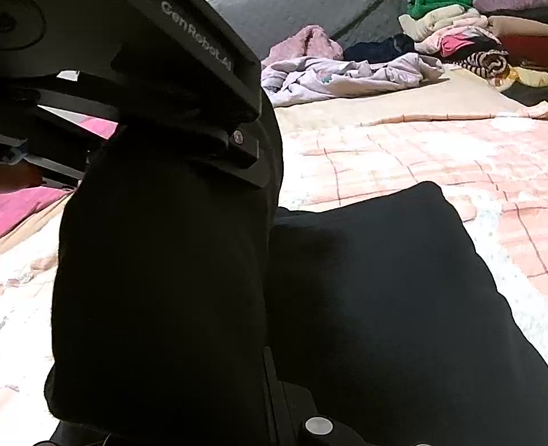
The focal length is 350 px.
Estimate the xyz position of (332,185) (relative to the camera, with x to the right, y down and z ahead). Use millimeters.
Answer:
(62, -40, 365)

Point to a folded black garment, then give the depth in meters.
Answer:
(397, 318), 0.156 meters

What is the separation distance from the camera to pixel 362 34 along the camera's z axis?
168.8 centimetres

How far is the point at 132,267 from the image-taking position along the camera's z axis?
0.212 ft

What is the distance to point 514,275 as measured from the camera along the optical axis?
0.182 metres

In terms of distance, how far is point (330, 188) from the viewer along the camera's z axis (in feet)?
1.180

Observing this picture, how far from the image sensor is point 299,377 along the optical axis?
13.8cm

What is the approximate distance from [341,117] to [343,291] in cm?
57.1

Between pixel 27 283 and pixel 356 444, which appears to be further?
pixel 27 283

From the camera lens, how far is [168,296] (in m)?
0.067

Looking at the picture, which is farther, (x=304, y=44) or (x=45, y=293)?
(x=304, y=44)

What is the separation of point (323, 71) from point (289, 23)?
1.023 metres

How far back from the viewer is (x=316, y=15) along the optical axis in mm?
1702

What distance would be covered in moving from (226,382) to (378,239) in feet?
0.535

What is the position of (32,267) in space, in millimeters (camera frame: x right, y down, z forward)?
(-303, 47, 360)

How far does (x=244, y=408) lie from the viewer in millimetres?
67

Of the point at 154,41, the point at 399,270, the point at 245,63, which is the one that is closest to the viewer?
the point at 154,41

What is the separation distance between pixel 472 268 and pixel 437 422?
0.293 ft
